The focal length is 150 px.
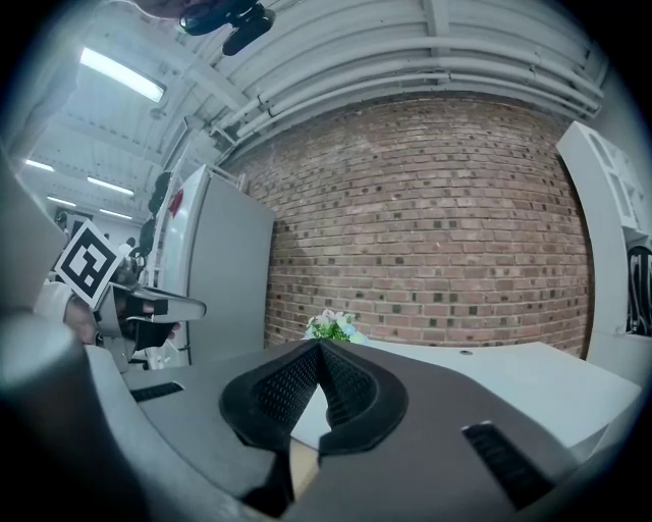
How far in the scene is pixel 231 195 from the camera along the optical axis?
0.692 m

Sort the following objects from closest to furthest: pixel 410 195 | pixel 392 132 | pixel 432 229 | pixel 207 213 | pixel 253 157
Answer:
pixel 207 213
pixel 432 229
pixel 410 195
pixel 392 132
pixel 253 157

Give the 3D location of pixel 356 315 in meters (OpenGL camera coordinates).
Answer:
(0.157, -0.276, -0.754)

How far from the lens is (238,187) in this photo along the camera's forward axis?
1216mm

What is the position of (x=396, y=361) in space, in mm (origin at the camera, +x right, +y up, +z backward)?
(39, -54, -71)

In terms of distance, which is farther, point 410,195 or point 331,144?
point 331,144

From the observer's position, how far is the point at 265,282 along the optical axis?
93.7cm

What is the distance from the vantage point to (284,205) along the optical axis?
105.1cm

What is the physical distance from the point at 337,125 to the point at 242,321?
150.0 centimetres

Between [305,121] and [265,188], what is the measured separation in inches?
29.00

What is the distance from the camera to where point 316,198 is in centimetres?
94.4

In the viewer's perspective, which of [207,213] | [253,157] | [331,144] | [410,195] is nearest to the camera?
[207,213]

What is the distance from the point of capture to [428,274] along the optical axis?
2.090 ft

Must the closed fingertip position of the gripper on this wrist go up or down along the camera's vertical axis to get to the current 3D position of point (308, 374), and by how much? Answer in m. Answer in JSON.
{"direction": "down", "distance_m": 0.020}

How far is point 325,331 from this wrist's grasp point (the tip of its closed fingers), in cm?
36.6

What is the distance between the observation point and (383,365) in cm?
6.8

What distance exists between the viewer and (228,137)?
1.206m

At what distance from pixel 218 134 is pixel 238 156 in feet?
1.208

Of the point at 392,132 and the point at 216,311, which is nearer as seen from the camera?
the point at 216,311

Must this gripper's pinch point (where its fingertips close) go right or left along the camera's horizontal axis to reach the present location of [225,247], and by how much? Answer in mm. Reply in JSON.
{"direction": "left", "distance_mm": 486}

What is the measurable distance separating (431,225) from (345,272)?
0.494 meters

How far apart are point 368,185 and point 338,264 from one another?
0.486 meters

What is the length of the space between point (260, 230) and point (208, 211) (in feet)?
1.104

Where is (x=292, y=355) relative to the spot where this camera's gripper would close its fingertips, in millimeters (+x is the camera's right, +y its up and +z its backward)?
(-12, -1, 27)

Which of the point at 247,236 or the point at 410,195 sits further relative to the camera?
the point at 247,236

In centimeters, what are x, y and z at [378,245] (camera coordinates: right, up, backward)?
(26.9, 8.3, -75.3)

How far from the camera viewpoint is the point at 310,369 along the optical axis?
0.089 m
